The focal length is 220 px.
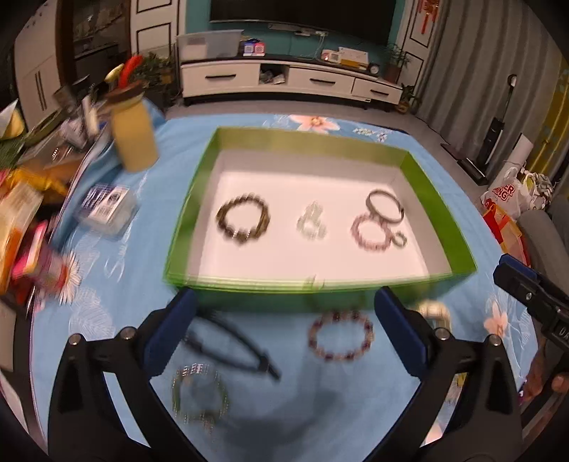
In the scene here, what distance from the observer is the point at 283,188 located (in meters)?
0.292

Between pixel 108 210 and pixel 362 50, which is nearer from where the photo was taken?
pixel 108 210

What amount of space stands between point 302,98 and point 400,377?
2.000 metres

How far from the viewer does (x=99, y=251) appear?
0.639ft

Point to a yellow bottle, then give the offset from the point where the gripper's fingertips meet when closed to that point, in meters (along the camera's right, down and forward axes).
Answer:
(133, 137), offset (-0.225, -0.166, 0.120)

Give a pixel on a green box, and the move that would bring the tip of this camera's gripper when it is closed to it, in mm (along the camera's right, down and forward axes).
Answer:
[436, 204], offset (188, -60, 92)

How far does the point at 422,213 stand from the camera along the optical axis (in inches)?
9.90

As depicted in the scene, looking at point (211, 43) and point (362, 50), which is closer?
point (211, 43)

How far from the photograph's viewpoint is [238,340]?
0.518ft

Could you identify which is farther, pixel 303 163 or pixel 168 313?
pixel 303 163

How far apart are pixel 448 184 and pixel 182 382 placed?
22.08 inches

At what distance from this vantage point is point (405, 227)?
10.78 inches

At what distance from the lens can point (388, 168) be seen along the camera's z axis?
0.993ft

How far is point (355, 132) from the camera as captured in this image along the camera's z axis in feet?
1.477

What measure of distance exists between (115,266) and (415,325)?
272 mm

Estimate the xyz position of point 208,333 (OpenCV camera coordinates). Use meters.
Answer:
(-0.067, 0.096, 0.167)

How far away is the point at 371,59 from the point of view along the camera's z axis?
5.333 ft

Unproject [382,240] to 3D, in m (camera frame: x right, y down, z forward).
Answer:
(0.124, 0.019, 0.256)

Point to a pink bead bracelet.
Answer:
[370, 233]

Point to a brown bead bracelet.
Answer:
[243, 220]

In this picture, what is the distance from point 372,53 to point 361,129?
2009mm

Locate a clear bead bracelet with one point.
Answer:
(311, 224)

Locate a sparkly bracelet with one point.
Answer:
[199, 395]
